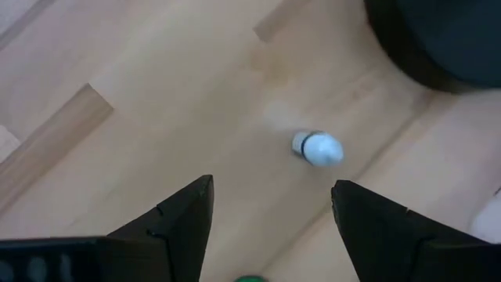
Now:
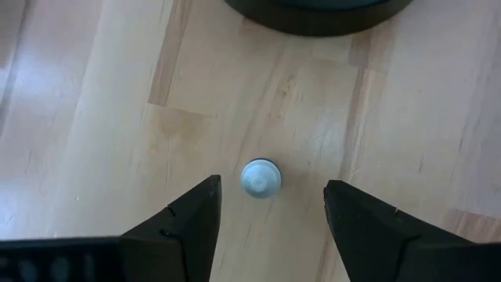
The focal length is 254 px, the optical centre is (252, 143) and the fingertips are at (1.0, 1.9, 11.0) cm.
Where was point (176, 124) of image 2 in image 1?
[264, 63]
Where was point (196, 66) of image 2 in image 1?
[309, 29]
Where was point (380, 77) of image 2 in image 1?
[421, 129]
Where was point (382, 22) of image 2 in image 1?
[446, 92]
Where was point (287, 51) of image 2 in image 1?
[379, 67]
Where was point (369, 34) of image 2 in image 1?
[434, 95]
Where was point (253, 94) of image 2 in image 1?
[336, 81]
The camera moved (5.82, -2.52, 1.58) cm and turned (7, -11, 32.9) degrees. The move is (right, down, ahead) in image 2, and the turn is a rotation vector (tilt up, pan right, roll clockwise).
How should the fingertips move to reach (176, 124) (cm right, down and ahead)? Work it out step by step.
In image 1: (264, 63)
Lens distortion: small
Corrected for the turn = (264, 63) rotated by (-7, 11, -32.9) degrees = (274, 86)
Shift in x = 274 - 176 = 98 px
Pixels from centre = 274 - 252 = 22 px
Depth = (focal length * move right - pixels from centre * move ahead) / shift = (254 * 5.82 - 22 * 1.58) / 98 = (1478.28 - 34.76) / 98 = 1443.52 / 98 = 14.7 cm
Right of the camera = (x - centre x) * depth / focal length = (176 - 252) * 14.7 / 254 = -4.4 cm
Down from the camera = (y - centre y) * depth / focal length = (124 - 143) * 14.7 / 254 = -1.1 cm
From the fingertips = (right, down, depth) - fingertips = (-4.4, -1.1, 14.7) - (1.0, 1.9, 11.0) = (-5.4, -3.0, 3.7) cm
Between the fingers? no
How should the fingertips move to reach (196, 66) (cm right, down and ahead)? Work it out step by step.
In image 1: (309, 29)
Lens distortion: small
Corrected for the turn = (309, 29) rotated by (-7, 11, -32.9) degrees = (292, 34)
Shift in x = 292 - 196 = 96 px
Pixels from centre = 292 - 252 = 40 px
Depth = (focal length * move right - pixels from centre * move ahead) / shift = (254 * 5.82 - 40 * 1.58) / 96 = (1478.28 - 63.2) / 96 = 1415.08 / 96 = 14.7 cm
Right of the camera = (x - centre x) * depth / focal length = (196 - 252) * 14.7 / 254 = -3.2 cm
Down from the camera = (y - centre y) * depth / focal length = (66 - 143) * 14.7 / 254 = -4.5 cm
From the fingertips = (right, down, depth) - fingertips = (-3.2, -4.5, 14.7) - (1.0, 1.9, 11.0) = (-4.2, -6.4, 3.7) cm
Between the fingers? no
